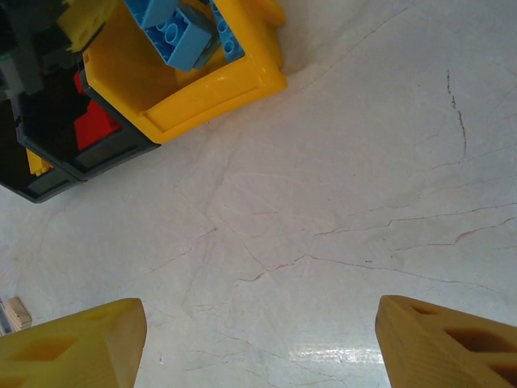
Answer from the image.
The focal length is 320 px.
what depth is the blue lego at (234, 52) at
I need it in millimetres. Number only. 211
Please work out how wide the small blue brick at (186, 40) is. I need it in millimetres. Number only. 40
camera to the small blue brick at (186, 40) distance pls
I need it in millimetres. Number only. 205
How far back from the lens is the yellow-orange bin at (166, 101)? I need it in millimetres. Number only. 221
